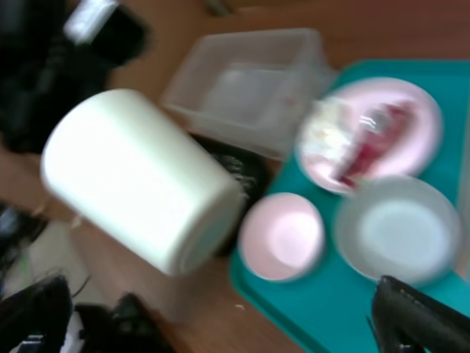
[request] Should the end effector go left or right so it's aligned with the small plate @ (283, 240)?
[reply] right
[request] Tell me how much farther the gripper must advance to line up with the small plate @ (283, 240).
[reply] approx. 30.9cm
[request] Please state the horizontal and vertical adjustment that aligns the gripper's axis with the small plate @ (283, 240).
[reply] right by 8.9cm and down by 20.6cm
